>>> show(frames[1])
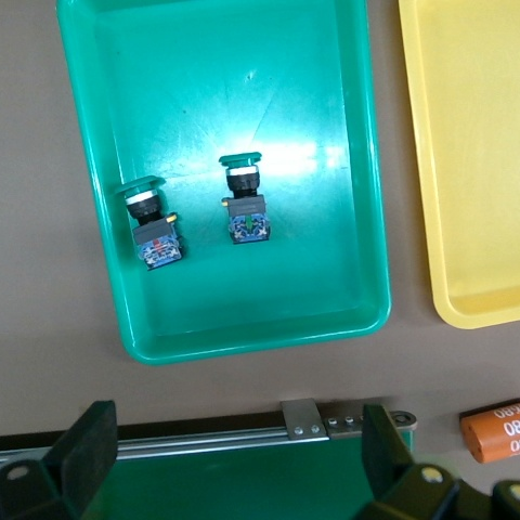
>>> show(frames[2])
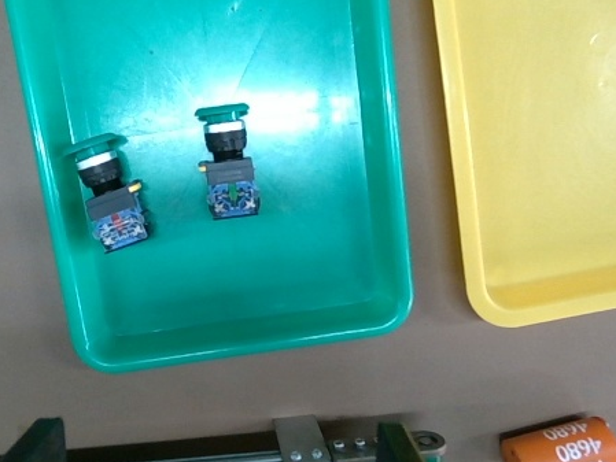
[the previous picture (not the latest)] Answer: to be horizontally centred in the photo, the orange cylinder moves left.
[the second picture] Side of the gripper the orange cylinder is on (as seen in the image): right
